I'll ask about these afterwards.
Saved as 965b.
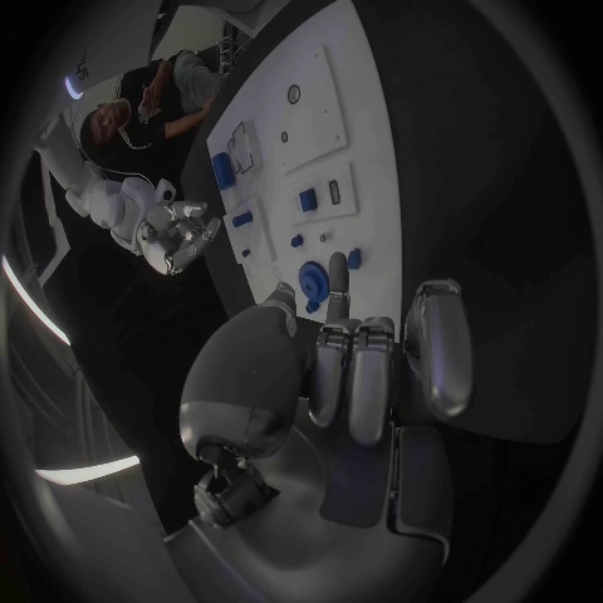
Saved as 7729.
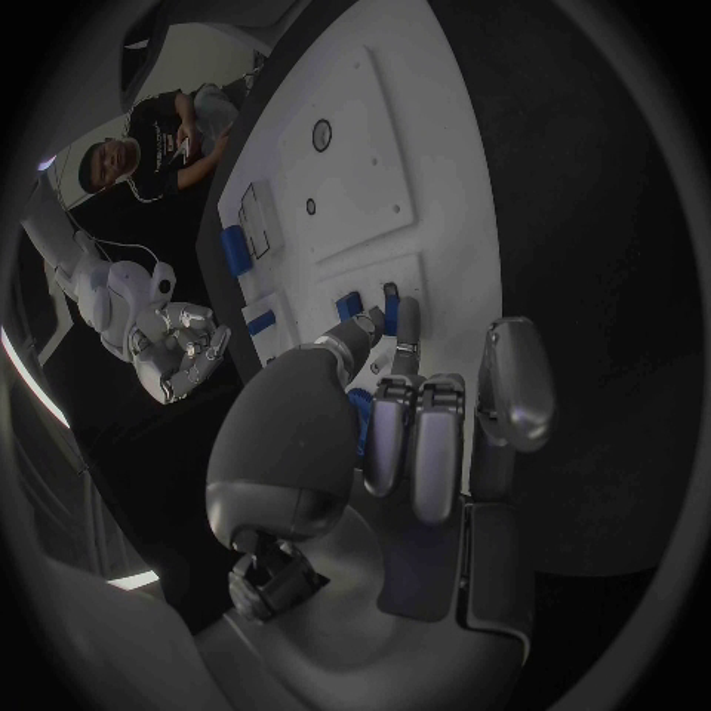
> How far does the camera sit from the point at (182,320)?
Approx. 19.2 centimetres
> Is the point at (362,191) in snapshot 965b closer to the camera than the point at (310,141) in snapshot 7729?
No
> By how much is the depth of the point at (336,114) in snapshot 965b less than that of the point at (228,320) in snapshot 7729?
32.6 centimetres
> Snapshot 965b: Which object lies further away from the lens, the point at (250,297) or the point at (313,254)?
The point at (250,297)
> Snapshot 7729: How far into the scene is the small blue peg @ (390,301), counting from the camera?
Approx. 14.3 centimetres
